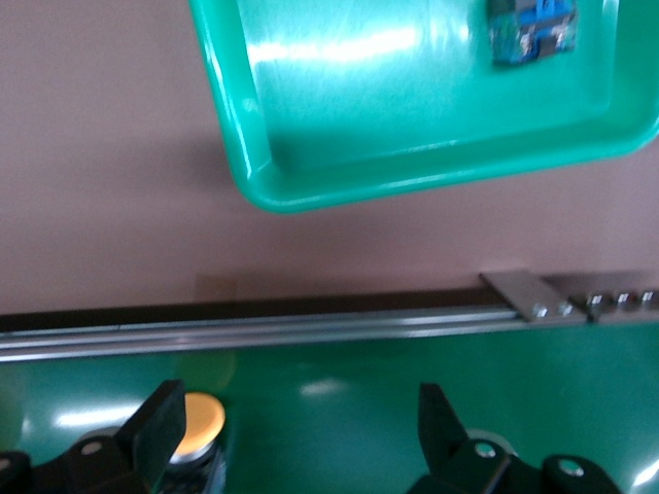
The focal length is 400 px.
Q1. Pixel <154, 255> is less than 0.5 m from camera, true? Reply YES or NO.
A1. YES

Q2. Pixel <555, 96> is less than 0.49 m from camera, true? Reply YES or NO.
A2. YES

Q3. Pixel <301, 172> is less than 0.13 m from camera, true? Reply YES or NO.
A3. NO

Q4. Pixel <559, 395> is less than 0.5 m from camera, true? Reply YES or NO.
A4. YES

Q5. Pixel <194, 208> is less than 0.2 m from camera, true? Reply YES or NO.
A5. NO

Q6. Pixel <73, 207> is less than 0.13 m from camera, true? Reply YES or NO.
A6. NO

